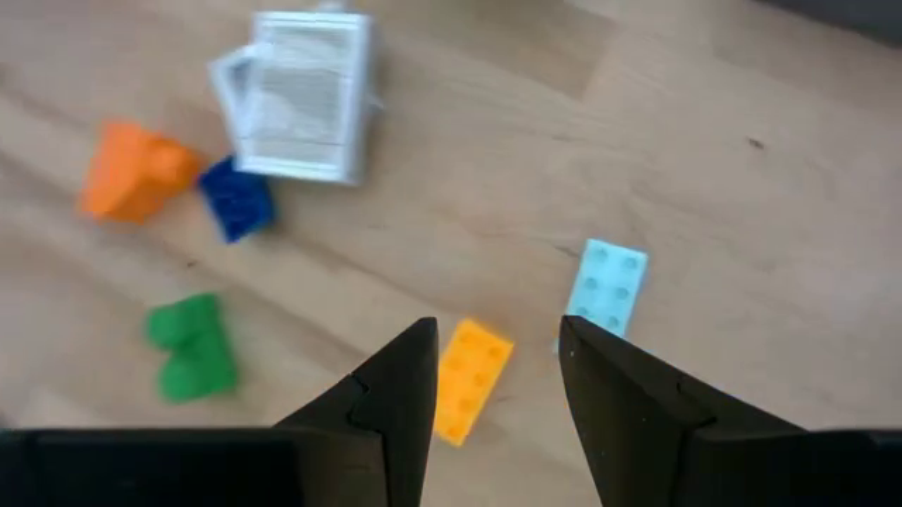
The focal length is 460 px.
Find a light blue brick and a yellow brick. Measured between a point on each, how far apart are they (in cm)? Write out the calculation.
Light blue brick: at (608, 286), depth ≈ 24.5 cm
Yellow brick: at (470, 379), depth ≈ 24.8 cm
Offset in the image plane ≈ 9.0 cm
Depth offset = 24.8 - 24.5 = 0.3 cm
Distance = √(offset in the image plane² + depth offset²) = √(9.0² + 0.3²) = 9.0 cm
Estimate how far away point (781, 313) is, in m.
0.236
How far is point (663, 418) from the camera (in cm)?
6.2
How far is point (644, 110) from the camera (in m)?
0.250
